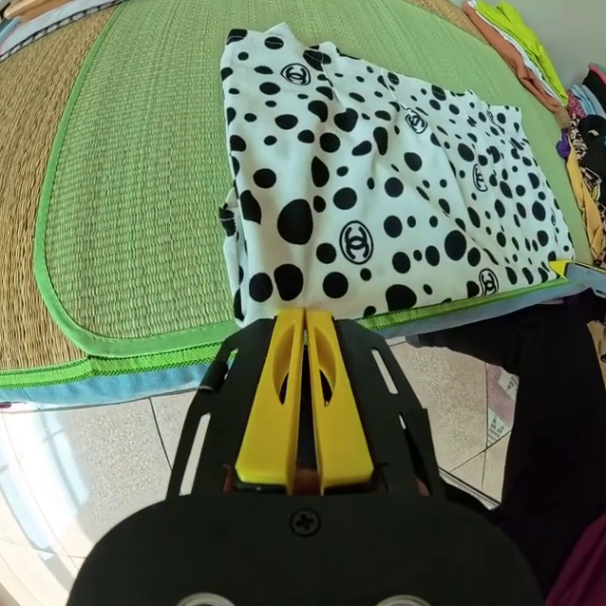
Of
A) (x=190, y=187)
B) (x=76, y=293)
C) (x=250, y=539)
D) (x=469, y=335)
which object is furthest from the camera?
(x=469, y=335)

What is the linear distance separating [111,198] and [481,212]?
48.4 centimetres

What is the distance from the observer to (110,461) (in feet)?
2.306

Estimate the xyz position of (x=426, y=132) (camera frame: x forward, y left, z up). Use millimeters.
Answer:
(314, -172, 245)

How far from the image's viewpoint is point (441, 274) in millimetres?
278

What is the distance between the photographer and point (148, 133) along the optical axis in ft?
0.779

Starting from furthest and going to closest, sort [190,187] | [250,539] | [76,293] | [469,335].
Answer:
[469,335], [190,187], [76,293], [250,539]

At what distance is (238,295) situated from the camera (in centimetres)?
22.7

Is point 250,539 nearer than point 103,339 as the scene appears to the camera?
Yes

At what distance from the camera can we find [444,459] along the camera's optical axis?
992mm

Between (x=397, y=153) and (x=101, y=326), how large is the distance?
379 millimetres

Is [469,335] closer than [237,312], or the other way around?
[237,312]

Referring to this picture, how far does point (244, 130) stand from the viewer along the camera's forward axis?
0.239m

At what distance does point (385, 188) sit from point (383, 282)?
108mm

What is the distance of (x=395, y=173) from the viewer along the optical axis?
0.285 metres

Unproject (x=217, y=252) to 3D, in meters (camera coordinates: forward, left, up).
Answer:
(0.238, 0.078, 0.048)

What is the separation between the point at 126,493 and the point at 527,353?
4.358 feet

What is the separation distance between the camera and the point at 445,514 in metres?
0.043

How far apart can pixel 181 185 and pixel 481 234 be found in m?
0.388

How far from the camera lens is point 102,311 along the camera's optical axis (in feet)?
0.666

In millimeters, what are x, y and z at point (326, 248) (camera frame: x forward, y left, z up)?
(246, -22, 51)

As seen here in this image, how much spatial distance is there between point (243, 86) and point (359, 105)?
0.145 meters
